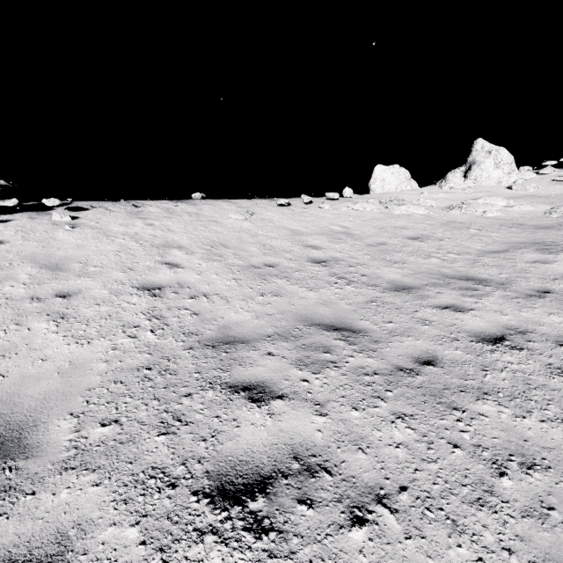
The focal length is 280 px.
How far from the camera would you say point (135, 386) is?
3.21 meters

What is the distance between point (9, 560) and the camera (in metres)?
1.74

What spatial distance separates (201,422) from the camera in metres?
2.74

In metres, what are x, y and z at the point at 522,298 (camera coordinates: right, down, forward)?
(4.72, 0.34, 5.50)

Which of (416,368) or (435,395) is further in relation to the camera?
(416,368)

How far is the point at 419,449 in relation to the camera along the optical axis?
2500 mm

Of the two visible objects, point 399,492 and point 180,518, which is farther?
point 399,492

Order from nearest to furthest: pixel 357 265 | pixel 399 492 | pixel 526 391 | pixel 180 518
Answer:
1. pixel 180 518
2. pixel 399 492
3. pixel 526 391
4. pixel 357 265

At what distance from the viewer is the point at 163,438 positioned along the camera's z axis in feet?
8.42

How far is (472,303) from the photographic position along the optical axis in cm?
536

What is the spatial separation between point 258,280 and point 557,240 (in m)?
9.41

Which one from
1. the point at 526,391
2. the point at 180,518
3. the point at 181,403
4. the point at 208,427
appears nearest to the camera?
the point at 180,518

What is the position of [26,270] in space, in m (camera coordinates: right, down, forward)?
(-4.97, -0.21, 5.49)

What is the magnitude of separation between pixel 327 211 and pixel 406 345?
30.2 feet

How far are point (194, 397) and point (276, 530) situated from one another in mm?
1525

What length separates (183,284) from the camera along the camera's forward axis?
18.5 ft

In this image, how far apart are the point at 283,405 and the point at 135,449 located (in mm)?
1396

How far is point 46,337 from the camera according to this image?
13.0 ft

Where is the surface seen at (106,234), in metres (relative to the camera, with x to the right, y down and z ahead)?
(-4.74, -1.28, 7.64)

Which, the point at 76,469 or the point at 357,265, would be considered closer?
the point at 76,469

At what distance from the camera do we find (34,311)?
4.41 metres

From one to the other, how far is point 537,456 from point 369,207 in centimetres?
1151

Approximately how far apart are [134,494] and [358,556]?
1.63 m
